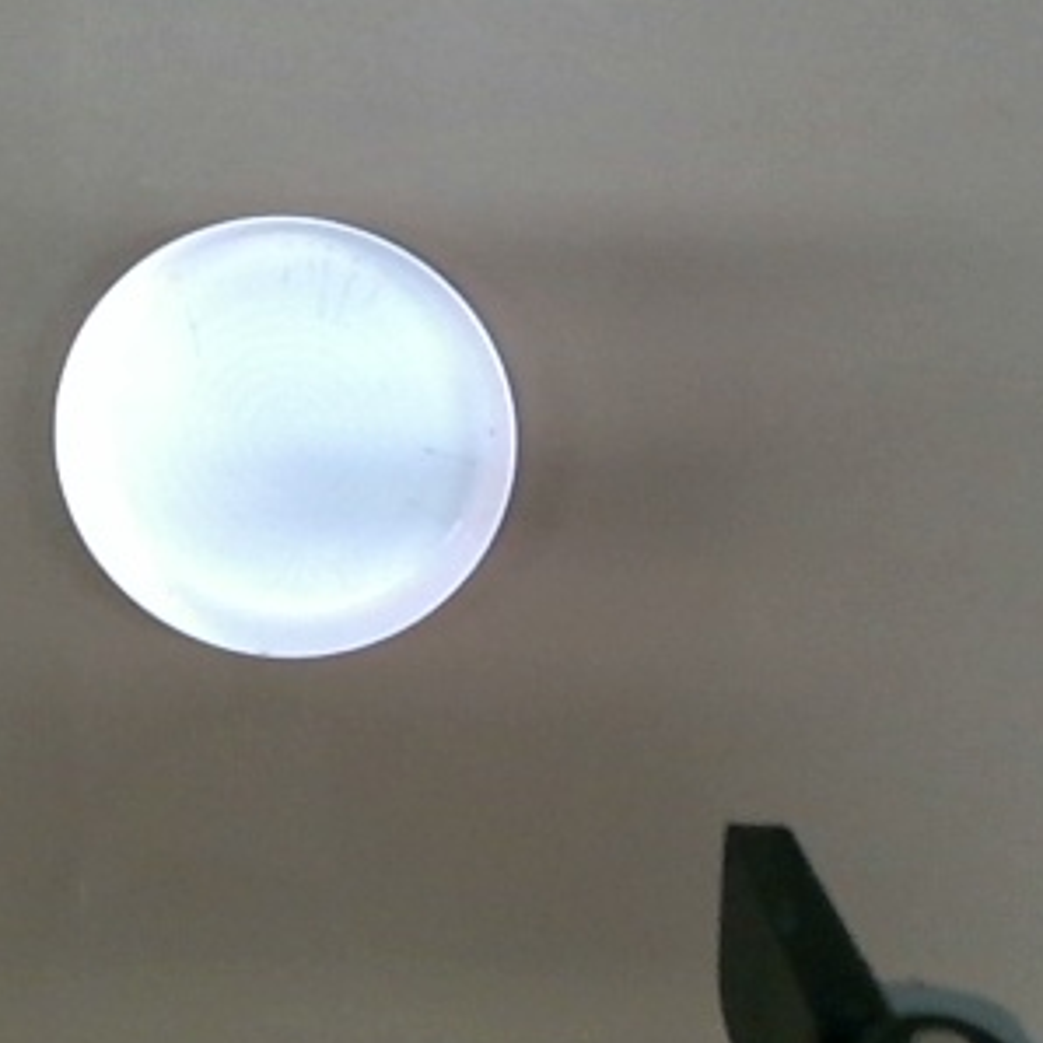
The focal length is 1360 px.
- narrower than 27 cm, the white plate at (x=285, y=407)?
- Yes.
